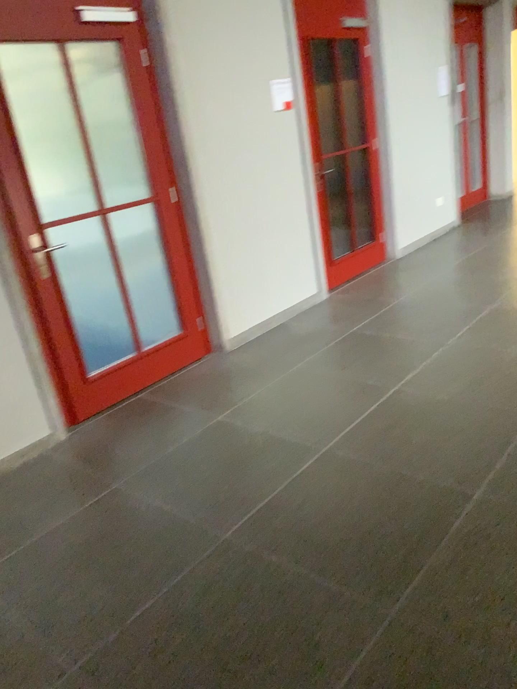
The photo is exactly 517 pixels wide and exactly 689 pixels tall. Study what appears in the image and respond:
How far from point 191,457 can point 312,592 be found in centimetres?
106

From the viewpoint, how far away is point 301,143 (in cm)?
448

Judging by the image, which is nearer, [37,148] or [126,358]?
[37,148]

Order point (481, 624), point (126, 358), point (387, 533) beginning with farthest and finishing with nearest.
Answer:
point (126, 358) → point (387, 533) → point (481, 624)

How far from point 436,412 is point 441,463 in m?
0.44

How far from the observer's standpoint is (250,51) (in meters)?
3.93

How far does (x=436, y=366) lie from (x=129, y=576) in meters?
2.05

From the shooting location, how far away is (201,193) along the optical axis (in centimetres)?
376

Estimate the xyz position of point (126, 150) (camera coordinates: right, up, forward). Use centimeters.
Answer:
(-81, 116, 355)

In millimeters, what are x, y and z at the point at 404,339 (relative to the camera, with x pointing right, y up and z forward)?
(955, -14, 3717)

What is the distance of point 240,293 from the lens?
4.13m

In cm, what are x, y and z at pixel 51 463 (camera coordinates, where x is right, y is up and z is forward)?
(-104, -64, 289)

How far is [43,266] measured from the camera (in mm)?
2977

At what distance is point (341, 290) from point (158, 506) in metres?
2.96

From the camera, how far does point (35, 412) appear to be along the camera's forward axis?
299cm

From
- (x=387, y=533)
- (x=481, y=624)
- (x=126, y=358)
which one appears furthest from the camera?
(x=126, y=358)

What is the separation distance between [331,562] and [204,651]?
0.51 m

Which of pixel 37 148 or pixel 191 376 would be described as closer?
pixel 37 148

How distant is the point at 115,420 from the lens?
10.8 ft

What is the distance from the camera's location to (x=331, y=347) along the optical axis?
379 centimetres

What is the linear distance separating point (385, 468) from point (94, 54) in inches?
103

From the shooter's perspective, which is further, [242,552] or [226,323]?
[226,323]

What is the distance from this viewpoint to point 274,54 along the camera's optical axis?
13.6 feet
